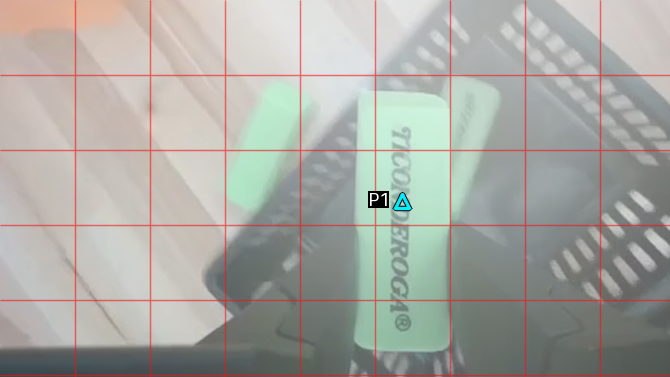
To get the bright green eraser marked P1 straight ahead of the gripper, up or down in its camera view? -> up
